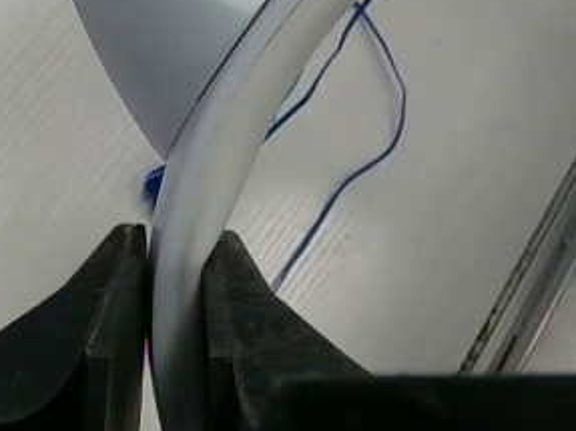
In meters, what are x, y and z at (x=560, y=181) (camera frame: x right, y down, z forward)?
(0.159, -0.021, 0.477)

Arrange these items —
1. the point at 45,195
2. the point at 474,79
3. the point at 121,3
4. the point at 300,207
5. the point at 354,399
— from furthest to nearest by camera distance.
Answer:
the point at 474,79, the point at 300,207, the point at 45,195, the point at 121,3, the point at 354,399

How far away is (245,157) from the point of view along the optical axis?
129mm

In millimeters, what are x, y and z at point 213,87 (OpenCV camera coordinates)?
(-12, -21, 125)

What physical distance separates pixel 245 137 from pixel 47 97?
241mm

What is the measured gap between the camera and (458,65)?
17.62 inches

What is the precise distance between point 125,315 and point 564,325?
16.01 inches

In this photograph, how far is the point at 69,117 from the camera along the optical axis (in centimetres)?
34.6

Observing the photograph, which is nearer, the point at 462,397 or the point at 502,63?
the point at 462,397

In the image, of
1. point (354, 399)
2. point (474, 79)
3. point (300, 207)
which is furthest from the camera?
point (474, 79)

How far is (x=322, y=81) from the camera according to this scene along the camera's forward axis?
1.335 feet

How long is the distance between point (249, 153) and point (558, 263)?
0.381 m

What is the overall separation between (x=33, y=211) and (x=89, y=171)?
31 millimetres

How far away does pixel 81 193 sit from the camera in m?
0.348

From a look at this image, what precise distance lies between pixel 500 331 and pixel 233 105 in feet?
1.179

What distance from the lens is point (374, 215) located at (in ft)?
1.371

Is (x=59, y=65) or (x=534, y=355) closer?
(x=59, y=65)

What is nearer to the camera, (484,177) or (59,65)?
(59,65)

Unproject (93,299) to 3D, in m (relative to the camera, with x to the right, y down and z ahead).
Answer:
(-0.026, 0.011, 0.105)

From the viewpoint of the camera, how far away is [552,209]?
473 mm

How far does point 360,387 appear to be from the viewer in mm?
35

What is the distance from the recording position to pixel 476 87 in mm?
452

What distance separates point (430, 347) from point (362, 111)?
0.427 feet
